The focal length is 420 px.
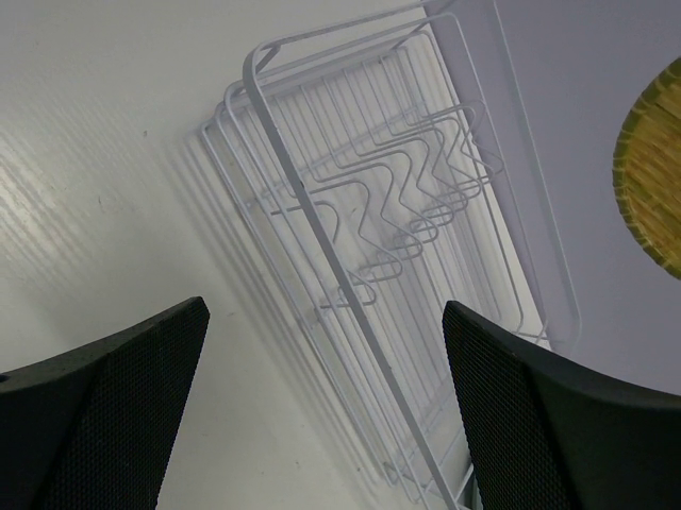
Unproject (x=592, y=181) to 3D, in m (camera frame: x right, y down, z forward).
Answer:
(0.324, -0.098, 0.528)

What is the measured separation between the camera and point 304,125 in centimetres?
36.7

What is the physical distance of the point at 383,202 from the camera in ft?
1.391

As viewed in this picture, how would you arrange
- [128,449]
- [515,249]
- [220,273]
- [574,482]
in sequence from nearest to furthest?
[574,482] → [128,449] → [220,273] → [515,249]

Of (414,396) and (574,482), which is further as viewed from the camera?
(414,396)

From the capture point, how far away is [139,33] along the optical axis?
277mm

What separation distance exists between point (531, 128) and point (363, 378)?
1.260ft

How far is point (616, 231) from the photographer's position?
551 mm

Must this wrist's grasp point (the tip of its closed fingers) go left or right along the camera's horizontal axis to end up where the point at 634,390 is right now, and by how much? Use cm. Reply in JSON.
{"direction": "right", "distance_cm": 5.9}

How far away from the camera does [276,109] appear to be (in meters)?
0.348

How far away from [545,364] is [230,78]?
0.311 meters

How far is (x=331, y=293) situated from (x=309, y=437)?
12.4cm

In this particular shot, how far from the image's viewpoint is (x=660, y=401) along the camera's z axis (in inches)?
2.52

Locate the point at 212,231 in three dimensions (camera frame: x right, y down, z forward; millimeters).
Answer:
(-93, -19, 305)

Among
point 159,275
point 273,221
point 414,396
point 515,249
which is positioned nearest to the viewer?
point 159,275

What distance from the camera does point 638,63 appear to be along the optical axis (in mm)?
427

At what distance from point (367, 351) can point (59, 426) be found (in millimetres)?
346

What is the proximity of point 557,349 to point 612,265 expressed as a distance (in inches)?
8.24

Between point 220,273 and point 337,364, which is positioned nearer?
point 220,273

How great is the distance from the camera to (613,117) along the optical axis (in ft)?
1.541

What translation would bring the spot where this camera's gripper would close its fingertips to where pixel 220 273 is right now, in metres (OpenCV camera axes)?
(-0.081, -0.006, 0.158)

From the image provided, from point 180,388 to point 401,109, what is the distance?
40.7 centimetres

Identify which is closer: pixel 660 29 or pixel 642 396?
pixel 642 396

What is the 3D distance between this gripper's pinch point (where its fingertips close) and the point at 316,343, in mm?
216

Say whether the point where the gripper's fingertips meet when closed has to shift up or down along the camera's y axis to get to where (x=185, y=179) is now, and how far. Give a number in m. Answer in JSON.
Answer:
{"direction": "up", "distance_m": 0.073}

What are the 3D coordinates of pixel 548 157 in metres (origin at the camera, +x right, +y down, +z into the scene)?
(0.275, -0.131, 0.542)

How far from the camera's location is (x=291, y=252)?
34.5 cm
